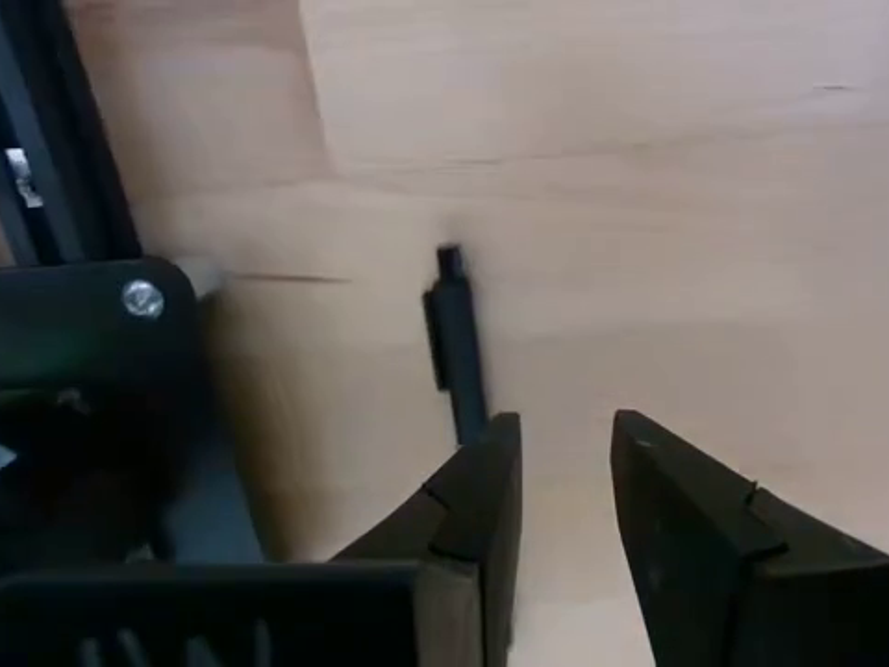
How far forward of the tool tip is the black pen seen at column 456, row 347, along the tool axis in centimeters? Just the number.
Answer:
6.0
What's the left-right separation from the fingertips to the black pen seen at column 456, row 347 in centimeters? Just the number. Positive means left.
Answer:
2.4
